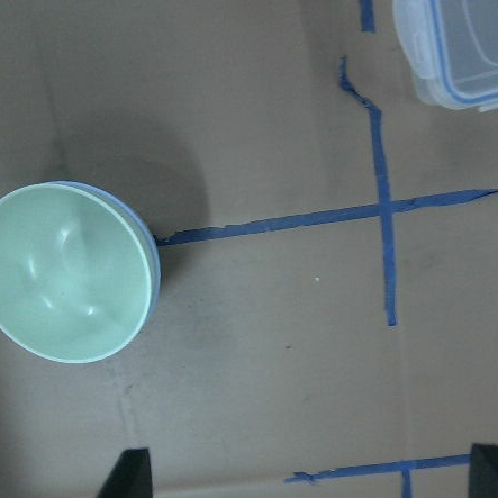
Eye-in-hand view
Only counting the approach direction, the green bowl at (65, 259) is forward of the fingertip plane by 275 mm.
Horizontally, the green bowl is offset from the gripper to the left.
